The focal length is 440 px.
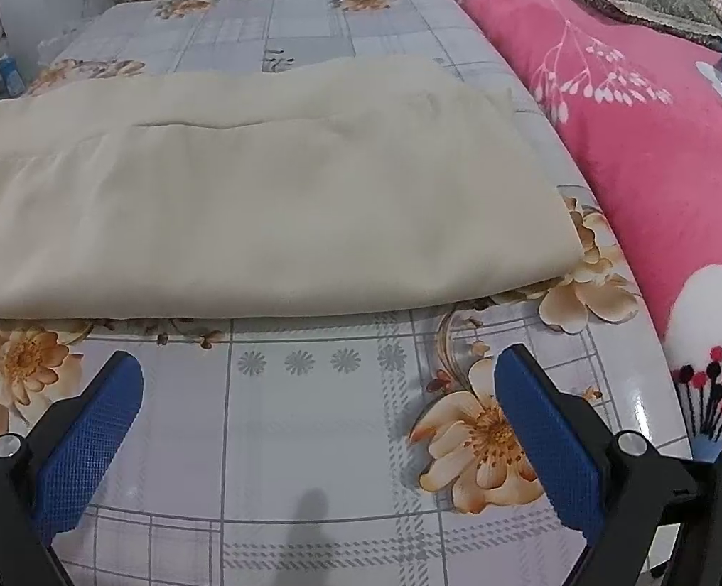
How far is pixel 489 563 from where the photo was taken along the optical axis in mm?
172

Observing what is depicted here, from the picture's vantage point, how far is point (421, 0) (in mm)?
524

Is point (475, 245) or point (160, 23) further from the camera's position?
point (160, 23)

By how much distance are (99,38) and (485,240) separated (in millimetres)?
592

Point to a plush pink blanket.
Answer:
(698,219)

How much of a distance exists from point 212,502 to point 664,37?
85.8cm

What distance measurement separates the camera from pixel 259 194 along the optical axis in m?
0.254

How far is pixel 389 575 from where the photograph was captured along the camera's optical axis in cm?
17.0

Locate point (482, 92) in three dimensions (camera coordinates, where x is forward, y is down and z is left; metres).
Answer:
(0.313, -0.156, -0.101)

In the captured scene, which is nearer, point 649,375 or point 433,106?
point 649,375

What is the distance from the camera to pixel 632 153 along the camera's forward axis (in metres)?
0.305

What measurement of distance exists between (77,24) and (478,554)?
1.916m

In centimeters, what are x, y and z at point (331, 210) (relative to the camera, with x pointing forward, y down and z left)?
(25.1, -4.8, 1.7)

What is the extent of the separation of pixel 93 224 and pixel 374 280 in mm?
172

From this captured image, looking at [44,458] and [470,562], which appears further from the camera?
[470,562]

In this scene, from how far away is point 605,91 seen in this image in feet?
1.159

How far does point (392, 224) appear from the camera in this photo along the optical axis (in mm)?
246

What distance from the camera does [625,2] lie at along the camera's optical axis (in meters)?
0.482
